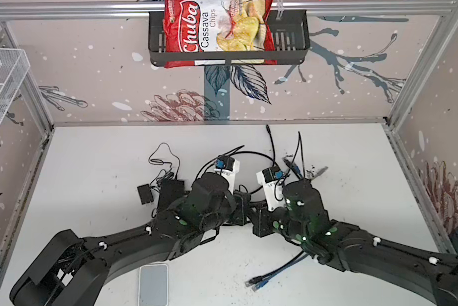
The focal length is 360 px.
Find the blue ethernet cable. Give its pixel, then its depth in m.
(261, 284), 0.878 m
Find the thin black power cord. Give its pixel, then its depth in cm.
(164, 142), 114.3 cm
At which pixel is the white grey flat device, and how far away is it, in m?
(154, 281), 0.872 m
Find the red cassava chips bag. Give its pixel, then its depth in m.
(238, 22), 0.901 m
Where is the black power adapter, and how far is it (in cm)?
(145, 191), 105.7 cm
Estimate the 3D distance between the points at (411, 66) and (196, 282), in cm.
91.7
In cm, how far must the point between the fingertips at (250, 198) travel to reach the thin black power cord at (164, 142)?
38.7
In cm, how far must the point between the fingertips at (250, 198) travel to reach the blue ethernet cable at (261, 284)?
21.1
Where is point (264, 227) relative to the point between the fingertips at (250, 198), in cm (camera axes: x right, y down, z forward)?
1.8, 5.1, -8.9
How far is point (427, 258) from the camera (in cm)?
51.2
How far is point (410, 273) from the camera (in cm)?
51.3
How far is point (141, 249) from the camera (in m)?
0.555
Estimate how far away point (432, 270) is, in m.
0.488
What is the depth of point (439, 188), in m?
1.056
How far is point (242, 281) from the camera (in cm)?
88.6
